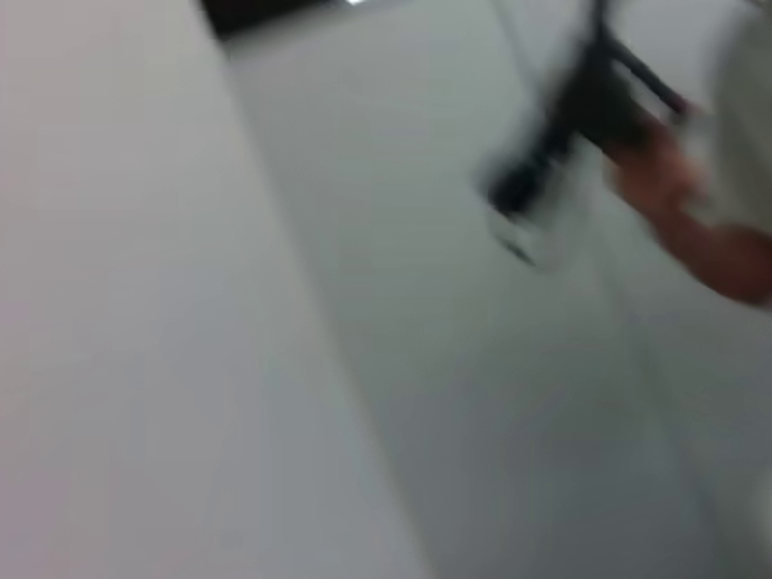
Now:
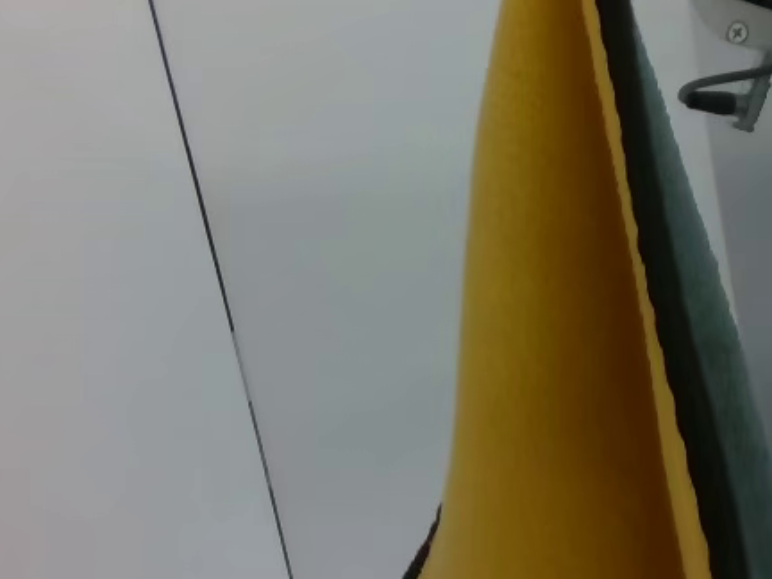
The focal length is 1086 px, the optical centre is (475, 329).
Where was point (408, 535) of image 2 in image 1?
out of view
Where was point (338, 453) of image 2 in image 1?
out of view
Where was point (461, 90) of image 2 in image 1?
[153, 561]
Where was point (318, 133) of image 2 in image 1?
out of view
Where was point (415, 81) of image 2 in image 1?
[106, 565]
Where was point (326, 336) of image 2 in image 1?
out of view
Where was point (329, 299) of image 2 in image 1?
out of view
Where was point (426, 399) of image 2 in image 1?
out of view
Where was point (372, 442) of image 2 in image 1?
out of view
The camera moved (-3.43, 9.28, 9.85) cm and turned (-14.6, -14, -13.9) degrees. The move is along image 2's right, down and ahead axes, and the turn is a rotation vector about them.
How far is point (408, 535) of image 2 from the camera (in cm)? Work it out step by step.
Match in image 1: out of view, so can't triangulate
Depth ≈ 84.9 cm
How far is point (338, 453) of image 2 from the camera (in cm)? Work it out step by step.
Match in image 1: out of view, so can't triangulate
Depth ≈ 83.7 cm
